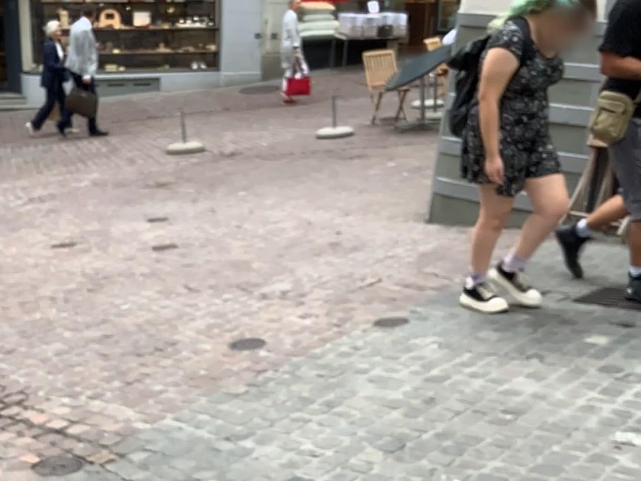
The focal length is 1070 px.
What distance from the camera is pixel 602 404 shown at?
3849 millimetres

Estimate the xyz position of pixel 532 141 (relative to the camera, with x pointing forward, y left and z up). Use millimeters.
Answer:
(4823, -924, 431)

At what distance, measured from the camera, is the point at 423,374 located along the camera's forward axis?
14.2 feet

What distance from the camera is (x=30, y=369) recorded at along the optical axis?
188 inches

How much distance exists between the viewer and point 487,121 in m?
4.84

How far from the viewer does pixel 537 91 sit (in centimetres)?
474

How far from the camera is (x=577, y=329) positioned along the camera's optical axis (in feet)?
15.6

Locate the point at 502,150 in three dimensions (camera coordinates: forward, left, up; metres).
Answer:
(4.87, -0.80, 0.39)

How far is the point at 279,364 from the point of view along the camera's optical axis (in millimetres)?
4655

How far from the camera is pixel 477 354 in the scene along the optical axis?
14.8ft

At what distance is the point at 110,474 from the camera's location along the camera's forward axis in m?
3.61
